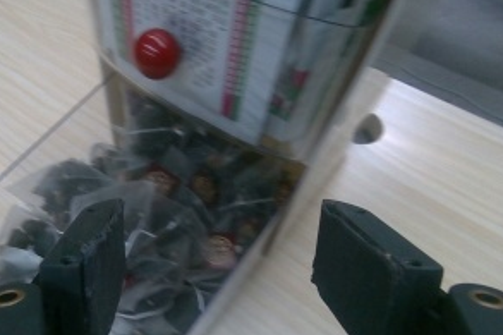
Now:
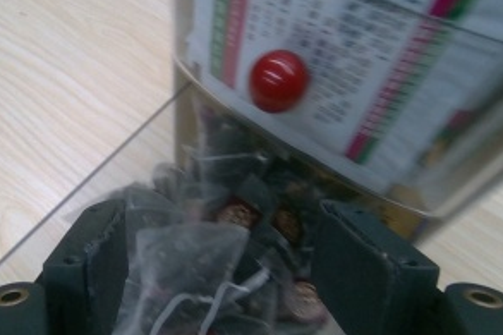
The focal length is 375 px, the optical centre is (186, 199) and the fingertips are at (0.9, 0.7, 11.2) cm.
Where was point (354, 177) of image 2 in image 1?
[233, 133]
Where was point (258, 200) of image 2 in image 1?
[177, 168]
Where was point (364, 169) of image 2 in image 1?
[239, 124]
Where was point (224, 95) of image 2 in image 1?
[132, 74]
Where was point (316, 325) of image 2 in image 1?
[227, 271]
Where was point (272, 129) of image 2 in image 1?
[166, 97]
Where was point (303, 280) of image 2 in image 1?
[217, 234]
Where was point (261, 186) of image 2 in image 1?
[181, 157]
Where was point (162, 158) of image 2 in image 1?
[98, 140]
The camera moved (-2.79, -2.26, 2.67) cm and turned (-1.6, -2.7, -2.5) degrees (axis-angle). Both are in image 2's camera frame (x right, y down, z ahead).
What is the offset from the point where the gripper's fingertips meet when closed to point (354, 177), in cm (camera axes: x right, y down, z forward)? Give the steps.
Same point in image 1: (233, 133)
Lens distortion: small
Corrected for the turn = (233, 133) rotated by (1.6, 2.7, 2.5) degrees = (254, 124)
Shift in x = 254 - 354 = -100 px
Pixels from centre = 254 - 186 = 68 px
Depth = (focal length * move right - pixels from centre * move ahead) / shift = (375 * (-2.79) - 68 * 2.67) / (-100) = (-1046.25 - 181.56) / (-100) = -1227.81 / (-100) = 12.3 cm
Right of the camera = (x - centre x) * depth / focal length = (354 - 186) * 12.3 / 375 = 5.5 cm
Down from the camera = (y - centre y) * depth / focal length = (177 - 199) * 12.3 / 375 = -0.7 cm
Offset = (right, down, depth) - fingertips = (5.5, -0.7, 12.3) - (0.9, 0.7, 11.2) = (4.6, -1.4, 1.1) cm
Between the fingers? maybe
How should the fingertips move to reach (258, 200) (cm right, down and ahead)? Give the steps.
Same point in image 1: (177, 168)
Lens distortion: small
Corrected for the turn = (177, 168) rotated by (1.6, 2.7, 2.5) degrees = (196, 157)
Shift in x = 196 - 258 = -62 px
Pixels from centre = 196 - 186 = 10 px
Depth = (focal length * move right - pixels from centre * move ahead) / shift = (375 * (-2.79) - 10 * 2.67) / (-62) = (-1046.25 - 26.7) / (-62) = -1072.95 / (-62) = 17.3 cm
Right of the camera = (x - centre x) * depth / focal length = (258 - 186) * 17.3 / 375 = 3.3 cm
Down from the camera = (y - centre y) * depth / focal length = (200 - 199) * 17.3 / 375 = 0.0 cm
Offset = (right, down, depth) - fingertips = (3.3, 0.0, 17.3) - (0.9, 0.7, 11.2) = (2.4, -0.7, 6.1) cm
Between the fingers? no
